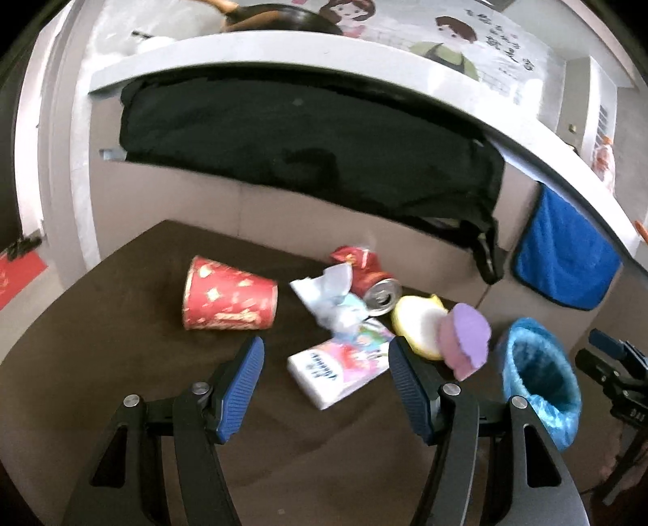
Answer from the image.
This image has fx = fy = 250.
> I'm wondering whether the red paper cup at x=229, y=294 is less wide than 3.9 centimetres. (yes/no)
no
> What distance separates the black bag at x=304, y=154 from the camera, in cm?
Roughly 30.0 centimetres from the viewpoint.
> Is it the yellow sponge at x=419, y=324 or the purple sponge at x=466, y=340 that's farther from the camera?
The yellow sponge is further.
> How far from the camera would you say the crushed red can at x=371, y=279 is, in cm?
It's roughly 28.6 centimetres from the lens.
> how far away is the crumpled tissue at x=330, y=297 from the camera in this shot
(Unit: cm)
That's 27.6 centimetres.
